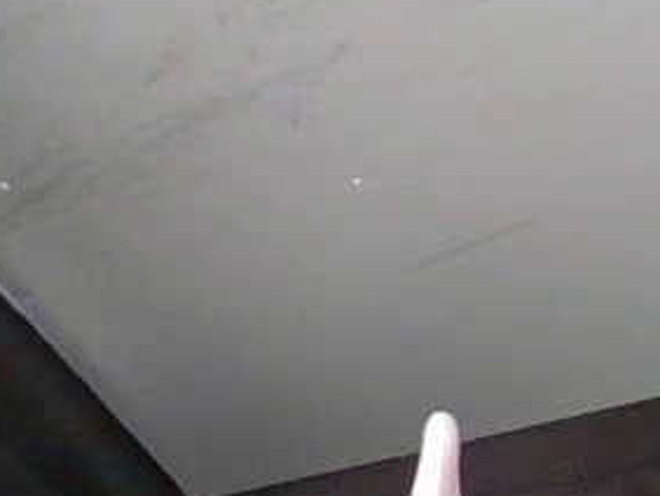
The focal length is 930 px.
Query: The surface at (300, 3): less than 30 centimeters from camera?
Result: nope
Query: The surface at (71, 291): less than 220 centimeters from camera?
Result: yep
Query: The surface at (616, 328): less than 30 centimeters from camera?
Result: nope
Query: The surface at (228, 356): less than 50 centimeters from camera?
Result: nope
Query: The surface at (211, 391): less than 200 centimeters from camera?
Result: yep
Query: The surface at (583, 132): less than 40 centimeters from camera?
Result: nope
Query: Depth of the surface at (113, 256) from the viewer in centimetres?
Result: 87.6 centimeters
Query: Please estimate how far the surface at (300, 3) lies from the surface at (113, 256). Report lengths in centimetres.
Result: 33.0 centimeters
